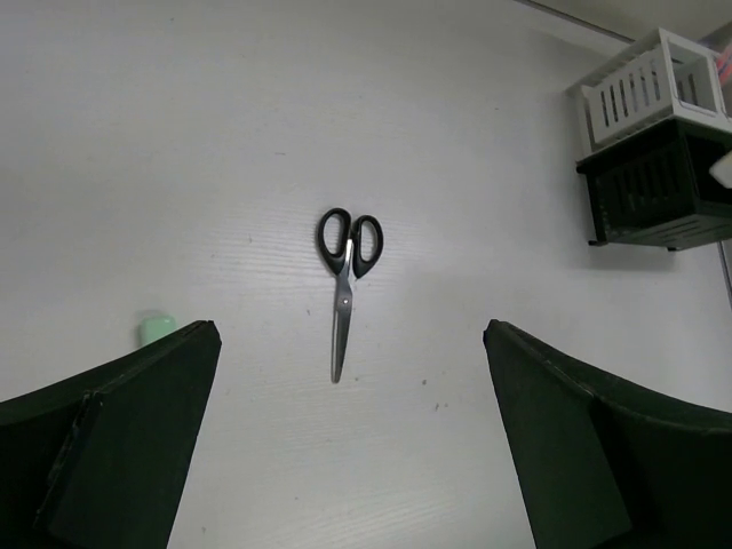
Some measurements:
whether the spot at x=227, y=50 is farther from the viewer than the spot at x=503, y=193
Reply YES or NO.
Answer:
NO
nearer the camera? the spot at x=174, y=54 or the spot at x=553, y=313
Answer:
The spot at x=174, y=54 is the nearer one.
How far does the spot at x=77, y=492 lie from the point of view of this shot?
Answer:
It's roughly 0.078 m from the lens.
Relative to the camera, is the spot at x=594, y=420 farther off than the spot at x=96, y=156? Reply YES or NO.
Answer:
NO
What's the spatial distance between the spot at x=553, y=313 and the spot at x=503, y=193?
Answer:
Estimated: 0.150 m.
